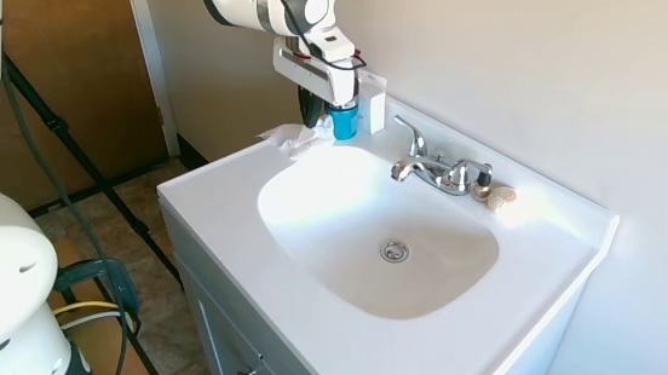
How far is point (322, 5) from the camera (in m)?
0.73
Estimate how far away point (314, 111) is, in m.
0.90
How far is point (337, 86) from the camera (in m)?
0.80
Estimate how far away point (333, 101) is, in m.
0.82
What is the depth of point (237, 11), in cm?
70.4
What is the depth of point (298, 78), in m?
0.88
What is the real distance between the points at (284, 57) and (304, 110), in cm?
10.6
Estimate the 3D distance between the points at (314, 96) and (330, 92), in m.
0.07
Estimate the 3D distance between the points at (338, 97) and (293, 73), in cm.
12.9
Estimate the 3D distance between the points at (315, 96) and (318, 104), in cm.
2.9
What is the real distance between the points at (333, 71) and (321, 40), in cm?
5.7
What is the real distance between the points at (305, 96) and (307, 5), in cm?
23.2
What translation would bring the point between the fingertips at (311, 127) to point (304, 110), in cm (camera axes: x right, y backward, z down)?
-1.1, 2.3, -3.2
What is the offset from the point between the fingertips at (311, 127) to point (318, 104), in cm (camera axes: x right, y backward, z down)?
1.9, 3.9, -4.2
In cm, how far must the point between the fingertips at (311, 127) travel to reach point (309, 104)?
6.0
